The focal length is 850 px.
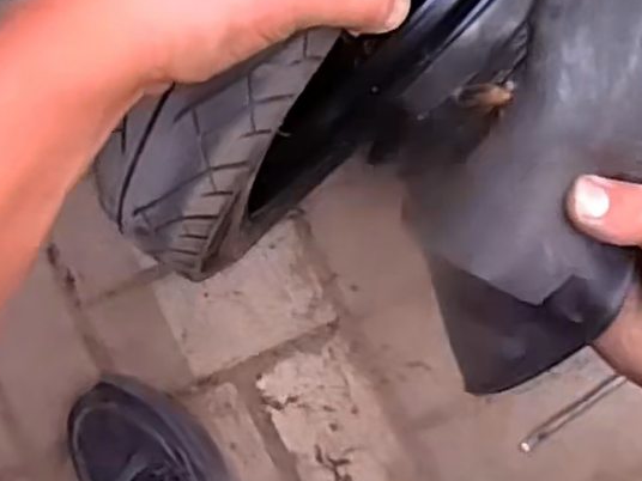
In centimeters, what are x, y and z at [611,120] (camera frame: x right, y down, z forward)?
(9.5, -4.0, 28.9)

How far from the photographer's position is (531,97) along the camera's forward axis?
0.29m

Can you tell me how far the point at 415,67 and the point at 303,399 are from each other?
39.0 cm

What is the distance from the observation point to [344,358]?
67.9 cm

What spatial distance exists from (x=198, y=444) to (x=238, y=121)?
1.429ft

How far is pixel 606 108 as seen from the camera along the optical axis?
0.941 feet

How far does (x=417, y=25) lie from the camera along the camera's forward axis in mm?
347

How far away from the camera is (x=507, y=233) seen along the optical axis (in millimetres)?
305

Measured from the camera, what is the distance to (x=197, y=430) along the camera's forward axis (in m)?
0.69

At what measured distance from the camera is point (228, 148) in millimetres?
322

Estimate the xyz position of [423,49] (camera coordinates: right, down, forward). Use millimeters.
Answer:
(40, -77, 345)

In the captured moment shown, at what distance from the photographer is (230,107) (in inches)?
12.07

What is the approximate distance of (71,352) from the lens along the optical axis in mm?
698

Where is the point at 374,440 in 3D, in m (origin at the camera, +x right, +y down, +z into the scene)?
(0.040, 0.158, 0.681)
